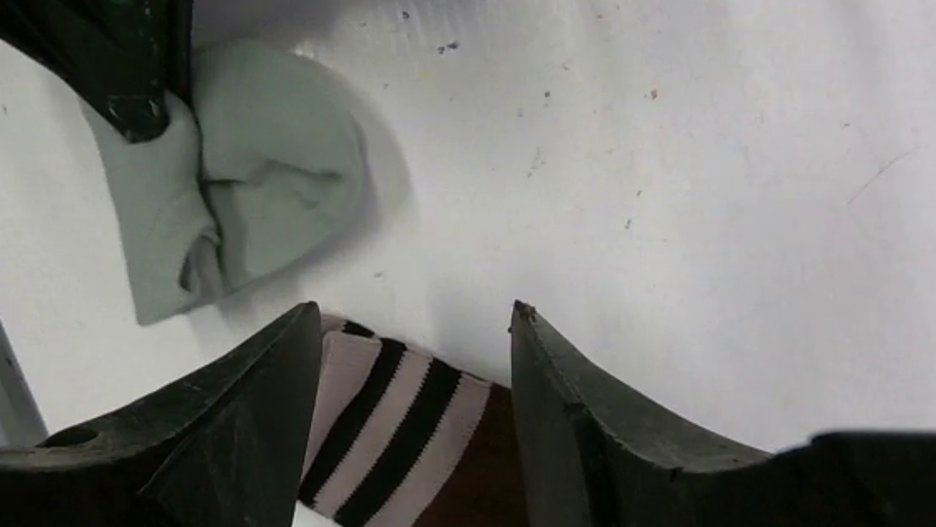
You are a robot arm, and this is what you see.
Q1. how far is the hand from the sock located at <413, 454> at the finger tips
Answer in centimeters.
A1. Approx. 8.4 cm.

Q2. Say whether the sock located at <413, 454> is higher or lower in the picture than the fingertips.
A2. Lower.

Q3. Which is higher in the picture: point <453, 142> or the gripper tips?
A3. Point <453, 142>.

